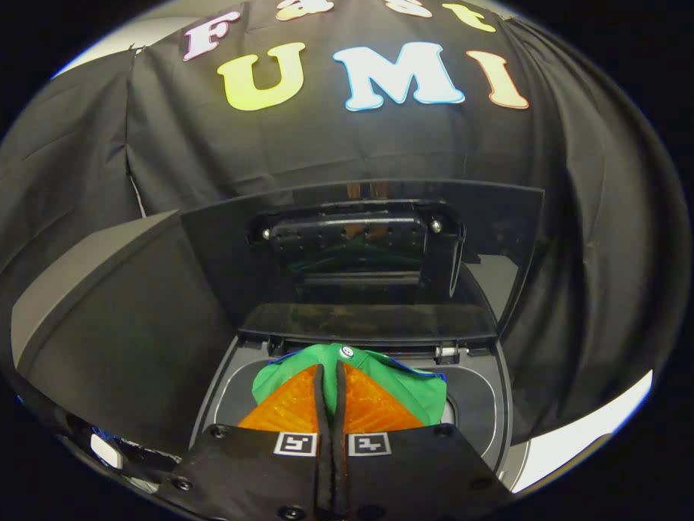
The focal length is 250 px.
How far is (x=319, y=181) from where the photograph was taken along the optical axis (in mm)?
742

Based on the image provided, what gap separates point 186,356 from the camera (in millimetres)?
242

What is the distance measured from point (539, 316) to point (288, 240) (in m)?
0.872

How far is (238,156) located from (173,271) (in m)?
0.657

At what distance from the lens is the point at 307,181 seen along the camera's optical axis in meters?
0.745

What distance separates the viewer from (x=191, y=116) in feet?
2.003

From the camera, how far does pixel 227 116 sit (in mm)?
635

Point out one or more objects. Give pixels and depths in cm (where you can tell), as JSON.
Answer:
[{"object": "open washer", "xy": [488, 410]}, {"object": "raised lid", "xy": [222, 259], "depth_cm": 26.6}, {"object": "green cloth", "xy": [404, 384]}]

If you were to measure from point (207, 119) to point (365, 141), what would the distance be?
0.570 metres

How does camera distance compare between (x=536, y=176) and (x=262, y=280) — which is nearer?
(x=262, y=280)

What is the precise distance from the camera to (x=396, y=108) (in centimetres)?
57.9

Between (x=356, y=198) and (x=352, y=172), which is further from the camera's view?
(x=352, y=172)

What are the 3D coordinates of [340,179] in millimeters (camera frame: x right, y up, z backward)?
(-19, 287, -729)

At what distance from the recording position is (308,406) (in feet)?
0.296

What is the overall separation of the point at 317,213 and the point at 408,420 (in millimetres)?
198

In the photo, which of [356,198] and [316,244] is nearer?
[356,198]

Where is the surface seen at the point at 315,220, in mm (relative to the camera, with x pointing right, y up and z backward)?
(-29, 42, -221)

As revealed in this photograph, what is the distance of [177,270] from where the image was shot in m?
0.246
